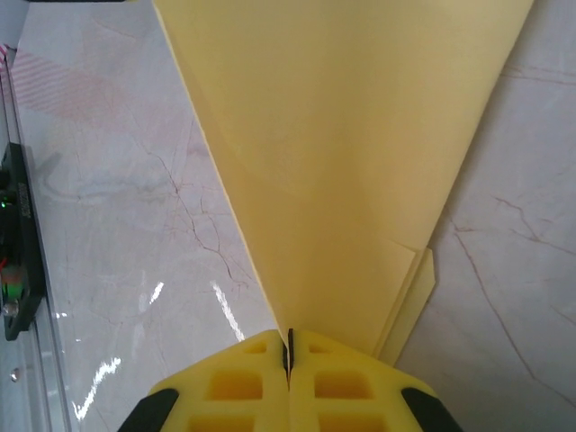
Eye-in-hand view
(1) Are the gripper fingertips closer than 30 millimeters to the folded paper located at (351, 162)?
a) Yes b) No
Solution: b) No
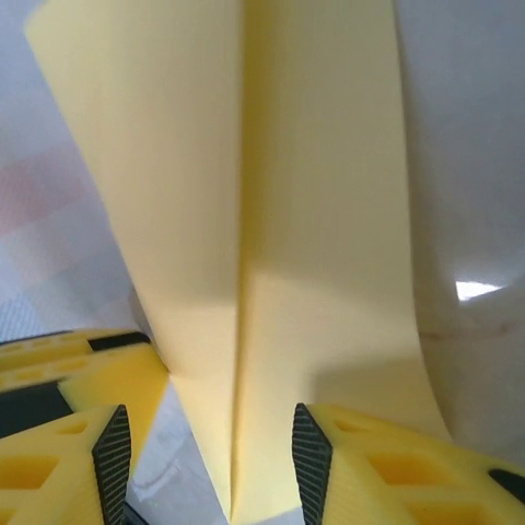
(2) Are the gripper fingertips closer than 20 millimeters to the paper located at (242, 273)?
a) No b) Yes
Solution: a) No
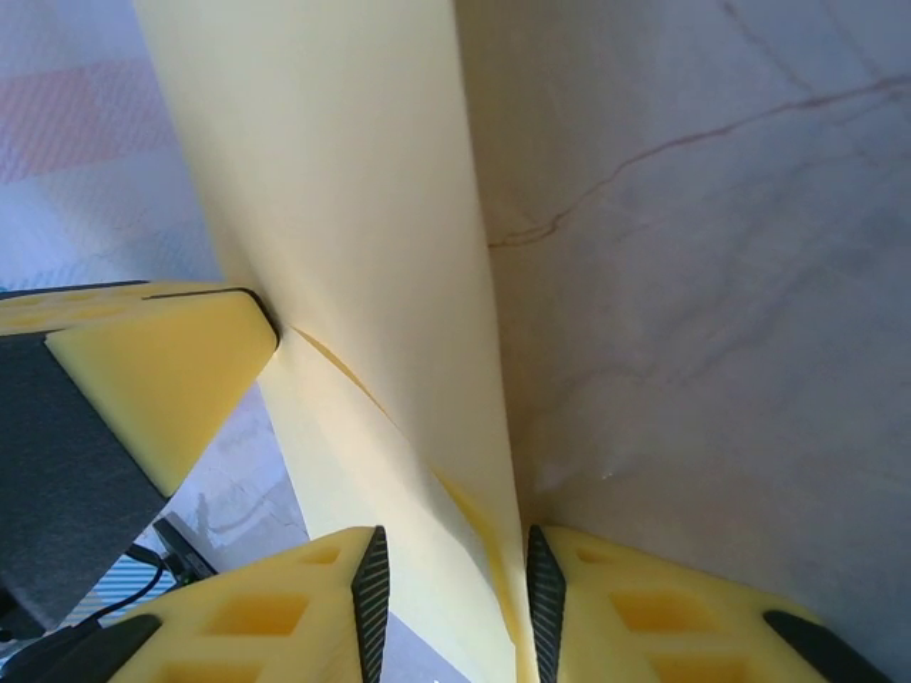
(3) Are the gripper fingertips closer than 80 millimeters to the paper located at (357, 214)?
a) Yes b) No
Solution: a) Yes
